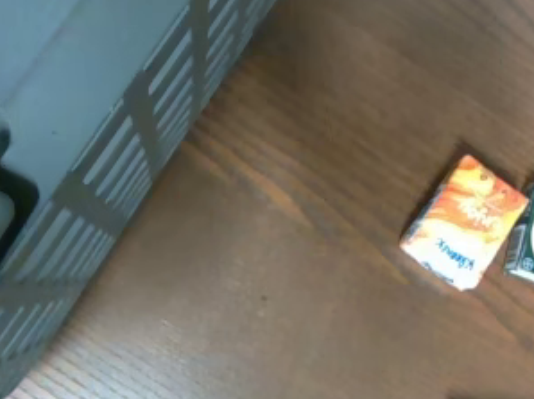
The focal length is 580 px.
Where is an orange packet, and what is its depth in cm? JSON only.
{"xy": [457, 233], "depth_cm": 36.9}
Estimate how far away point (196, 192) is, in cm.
37.6
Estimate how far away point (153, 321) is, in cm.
36.2
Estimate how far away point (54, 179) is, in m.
0.171
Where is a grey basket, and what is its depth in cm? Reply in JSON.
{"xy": [128, 58], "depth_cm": 17.8}
